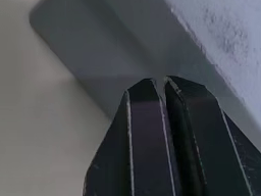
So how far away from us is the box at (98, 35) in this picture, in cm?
10.8 cm.
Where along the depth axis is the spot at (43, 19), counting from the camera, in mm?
116 mm.
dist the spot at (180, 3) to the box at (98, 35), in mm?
25 mm.
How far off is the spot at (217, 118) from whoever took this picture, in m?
0.082 m.
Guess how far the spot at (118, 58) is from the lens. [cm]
11.0 cm.
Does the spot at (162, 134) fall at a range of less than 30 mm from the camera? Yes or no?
No.
